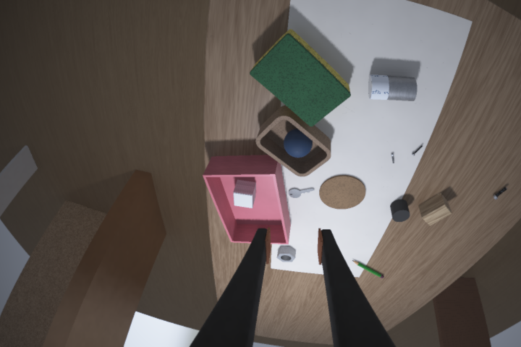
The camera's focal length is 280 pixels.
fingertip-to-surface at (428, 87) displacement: 190 mm right, 109 mm up, 213 mm forward
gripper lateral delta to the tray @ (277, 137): 28 mm left
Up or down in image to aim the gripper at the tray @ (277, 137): up
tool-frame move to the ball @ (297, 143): 4 mm right, 22 mm up, 223 mm forward
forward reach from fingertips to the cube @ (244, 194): 283 mm
